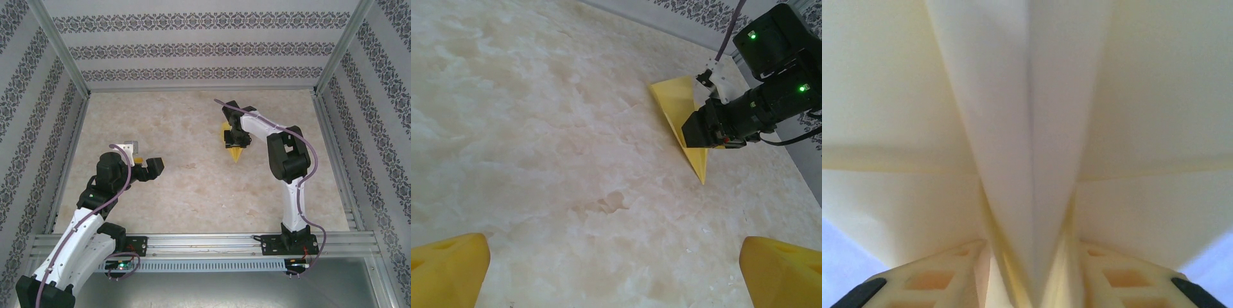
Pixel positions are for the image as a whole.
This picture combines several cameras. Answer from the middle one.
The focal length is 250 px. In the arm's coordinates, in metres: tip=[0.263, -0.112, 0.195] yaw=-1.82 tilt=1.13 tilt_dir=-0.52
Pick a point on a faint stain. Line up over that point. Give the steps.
Faint stain: at (610, 202)
Where the gripper would land: (511, 294)
Offset right in the image ≈ 0.097 m
Offset up in the image ≈ 0.110 m
Image right, in the arm's axes = (cos(yaw), sin(yaw)) = (cos(-1.82), sin(-1.82)) = (-0.247, -0.969)
Image up, in the arm's axes = (-sin(yaw), cos(yaw)) = (0.969, -0.247)
Move = offset right × image right + offset up × image up = 0.097 × (-0.247, -0.969) + 0.110 × (0.969, -0.247) = (0.083, -0.121) m
Target = tip + move = (0.263, -0.112) + (0.083, -0.121) = (0.346, -0.233) m
Distance to move = √(0.083² + (-0.121)²) = 0.147 m
Lined up to begin with (within 0.02 m)? 0.147 ≥ 0.02, so no
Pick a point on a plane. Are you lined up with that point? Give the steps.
Plane: at (675, 102)
Where the gripper would land: (511, 294)
Offset right in the image ≈ 0.208 m
Offset up in the image ≈ 0.314 m
Image right, in the arm's axes = (cos(yaw), sin(yaw)) = (cos(-1.82), sin(-1.82)) = (-0.247, -0.969)
Image up, in the arm's axes = (-sin(yaw), cos(yaw)) = (0.969, -0.247)
Move = offset right × image right + offset up × image up = 0.208 × (-0.247, -0.969) + 0.314 × (0.969, -0.247) = (0.253, -0.279) m
Target = tip + move = (0.263, -0.112) + (0.253, -0.279) = (0.516, -0.391) m
Distance to move = √(0.253² + (-0.279)²) = 0.377 m
Lined up (within 0.02 m)? 0.377 ≥ 0.02, so no
